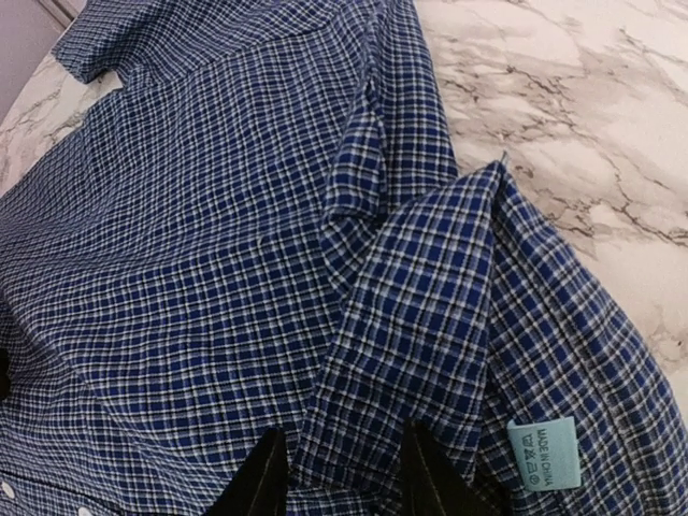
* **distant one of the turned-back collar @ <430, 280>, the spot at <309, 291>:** The spot at <309, 291>.
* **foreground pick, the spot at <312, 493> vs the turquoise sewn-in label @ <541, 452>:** The turquoise sewn-in label @ <541, 452>.
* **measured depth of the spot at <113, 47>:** 9 in.
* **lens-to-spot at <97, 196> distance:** 8 in.
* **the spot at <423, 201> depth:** 5 in.
